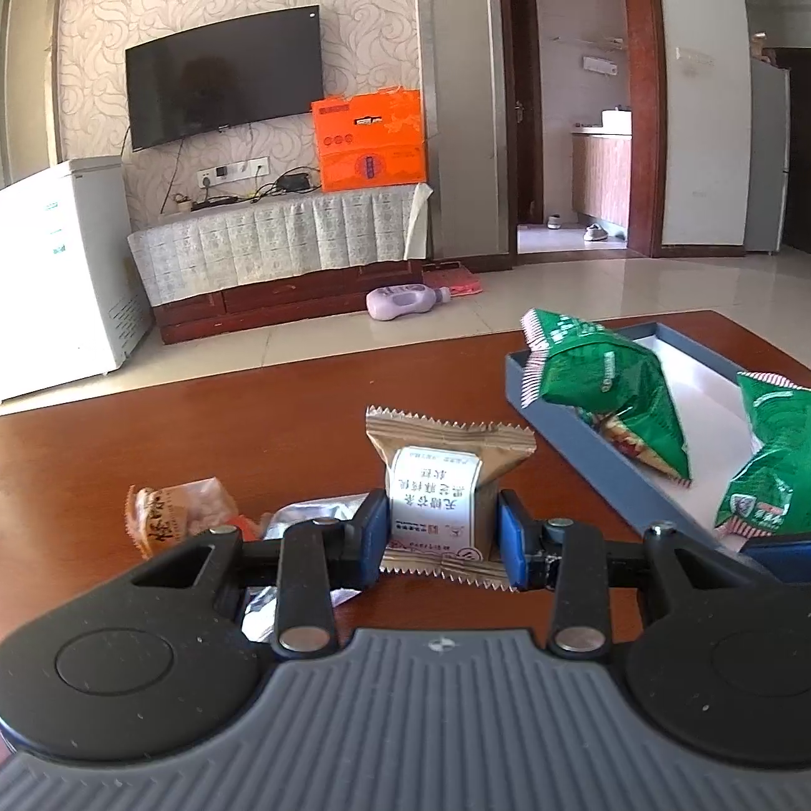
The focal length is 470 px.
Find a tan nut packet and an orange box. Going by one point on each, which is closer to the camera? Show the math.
Tan nut packet: pixel (501, 446), depth ≈ 13.7 cm
Orange box: pixel (370, 139), depth ≈ 153.2 cm
Comparison: 13.7 < 153.2
Closer: tan nut packet
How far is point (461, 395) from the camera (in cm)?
39.2
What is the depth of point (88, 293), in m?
1.309
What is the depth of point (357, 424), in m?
0.360
